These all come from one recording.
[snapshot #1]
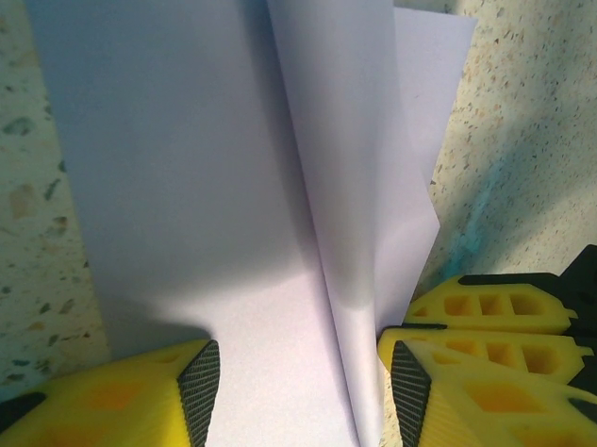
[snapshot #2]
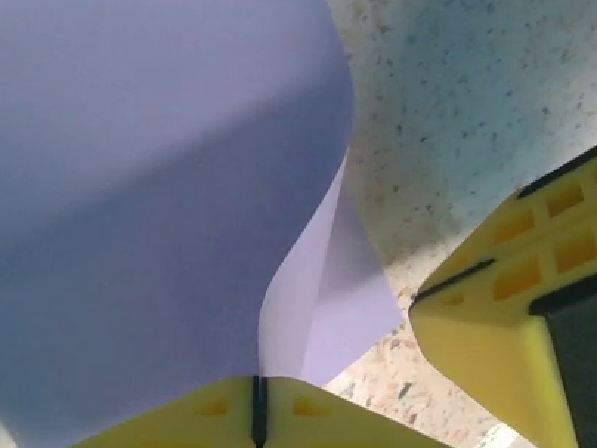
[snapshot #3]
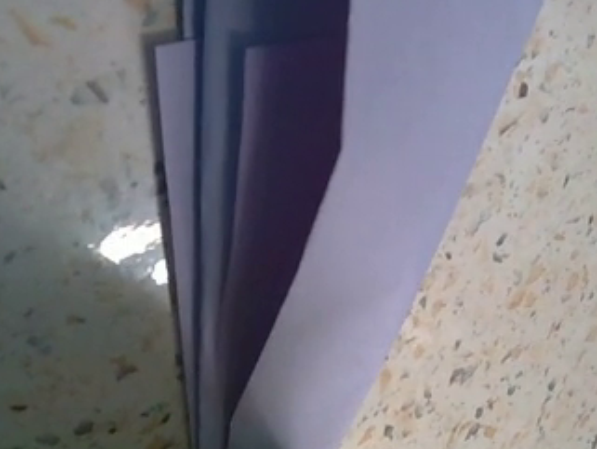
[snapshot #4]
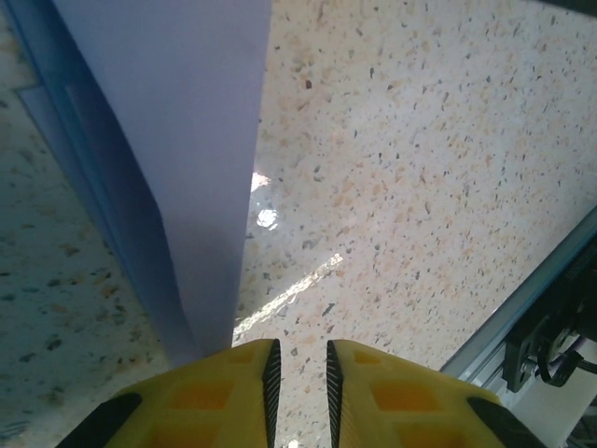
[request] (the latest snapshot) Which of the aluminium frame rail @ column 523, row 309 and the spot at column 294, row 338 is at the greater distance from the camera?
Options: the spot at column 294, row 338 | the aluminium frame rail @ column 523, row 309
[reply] the aluminium frame rail @ column 523, row 309
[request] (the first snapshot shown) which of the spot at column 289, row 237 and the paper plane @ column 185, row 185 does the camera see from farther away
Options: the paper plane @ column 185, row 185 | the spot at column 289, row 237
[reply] the spot at column 289, row 237
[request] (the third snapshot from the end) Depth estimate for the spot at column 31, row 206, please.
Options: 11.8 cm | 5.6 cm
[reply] 11.8 cm
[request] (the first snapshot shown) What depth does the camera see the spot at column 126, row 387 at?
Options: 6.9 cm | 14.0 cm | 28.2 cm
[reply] 6.9 cm
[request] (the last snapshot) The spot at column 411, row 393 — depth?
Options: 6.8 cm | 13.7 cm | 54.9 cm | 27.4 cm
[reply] 6.8 cm
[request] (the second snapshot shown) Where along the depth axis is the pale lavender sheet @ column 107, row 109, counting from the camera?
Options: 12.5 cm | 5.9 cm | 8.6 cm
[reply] 12.5 cm
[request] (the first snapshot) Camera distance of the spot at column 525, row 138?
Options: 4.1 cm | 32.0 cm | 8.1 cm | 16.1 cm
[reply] 16.1 cm
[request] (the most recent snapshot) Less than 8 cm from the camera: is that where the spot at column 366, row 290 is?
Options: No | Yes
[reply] No
